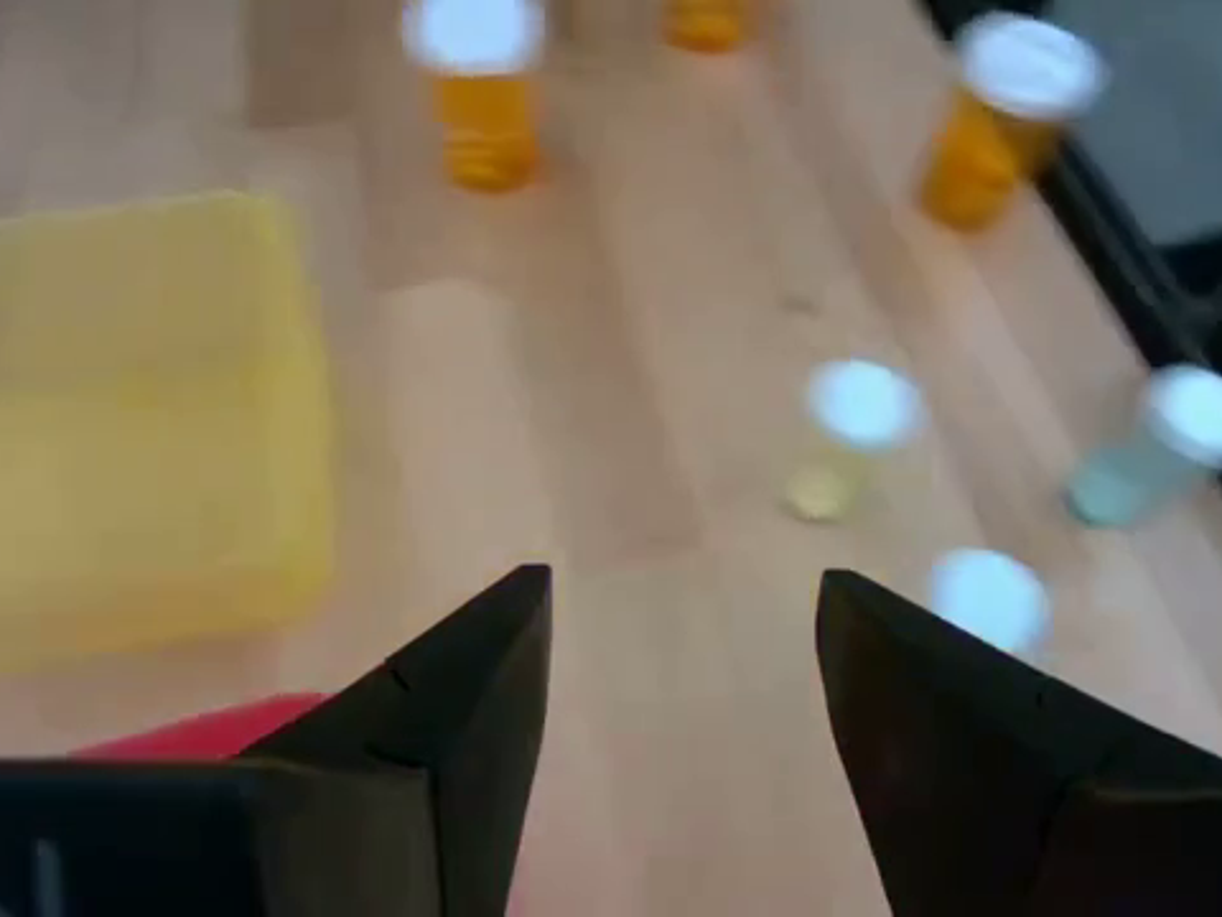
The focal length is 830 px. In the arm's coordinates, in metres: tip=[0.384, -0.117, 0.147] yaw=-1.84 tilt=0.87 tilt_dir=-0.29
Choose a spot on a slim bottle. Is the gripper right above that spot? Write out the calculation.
Slim bottle: pixel (1197, 436)
Where the gripper would land: (640, 793)
Error right in the picture ≈ 0.156 m
Error up in the picture ≈ 0.085 m
Picture right, in the arm's axes = (cos(yaw), sin(yaw)) = (cos(-1.84), sin(-1.84)) = (-0.266, -0.964)
Picture up, in the arm's axes = (-sin(yaw), cos(yaw)) = (0.964, -0.266)
Move = error right × picture right + error up × picture up = 0.156 × (-0.266, -0.964) + 0.085 × (0.964, -0.266) = (0.040, -0.173) m
Goal = tip + move = (0.384, -0.117) + (0.040, -0.173) = (0.424, -0.290) m
Distance to move = √(0.040² + (-0.173)²) = 0.178 m
Lined up (within 0.02 m)? 0.178 ≥ 0.02, so no
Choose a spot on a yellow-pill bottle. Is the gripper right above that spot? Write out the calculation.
Yellow-pill bottle: pixel (479, 77)
Where the gripper would land: (640, 793)
Error right in the picture ≈ -0.057 m
Error up in the picture ≈ 0.231 m
Picture right, in the arm's axes = (cos(yaw), sin(yaw)) = (cos(-1.84), sin(-1.84)) = (-0.266, -0.964)
Picture up, in the arm's axes = (-sin(yaw), cos(yaw)) = (0.964, -0.266)
Move = error right × picture right + error up × picture up = -0.057 × (-0.266, -0.964) + 0.231 × (0.964, -0.266) = (0.238, -0.006) m
Goal = tip + move = (0.384, -0.117) + (0.238, -0.006) = (0.622, -0.123) m
Distance to move = √(0.238² + (-0.006)²) = 0.238 m
Lined up (within 0.02 m)? 0.238 ≥ 0.02, so no
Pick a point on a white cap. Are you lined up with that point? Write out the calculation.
White cap: pixel (1032, 72)
Where the gripper would land: (640, 793)
Error right in the picture ≈ 0.141 m
Error up in the picture ≈ 0.230 m
Picture right, in the arm's axes = (cos(yaw), sin(yaw)) = (cos(-1.84), sin(-1.84)) = (-0.266, -0.964)
Picture up, in the arm's axes = (-sin(yaw), cos(yaw)) = (0.964, -0.266)
Move = error right × picture right + error up × picture up = 0.141 × (-0.266, -0.964) + 0.230 × (0.964, -0.266) = (0.184, -0.197) m
Goal = tip + move = (0.384, -0.117) + (0.184, -0.197) = (0.568, -0.314) m
Distance to move = √(0.184² + (-0.197)²) = 0.270 m
Lined up (within 0.02 m)? 0.270 ≥ 0.02, so no
